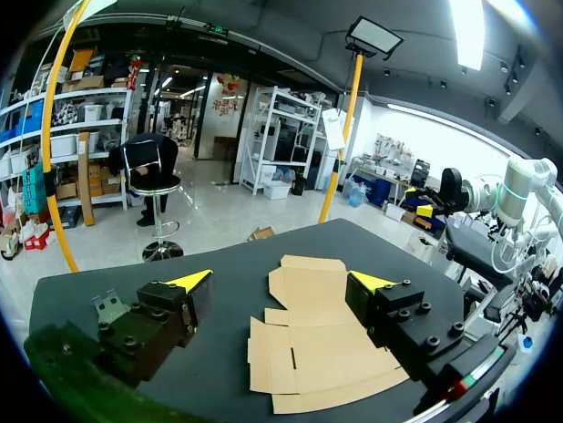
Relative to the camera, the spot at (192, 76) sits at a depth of 2.837 metres.
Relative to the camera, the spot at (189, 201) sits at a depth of 2.447 metres.
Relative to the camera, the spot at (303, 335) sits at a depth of 0.297 metres.
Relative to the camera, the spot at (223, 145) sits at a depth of 3.661 metres.
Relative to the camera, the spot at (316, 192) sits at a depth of 4.066 metres.
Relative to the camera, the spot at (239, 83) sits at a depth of 2.865 metres.
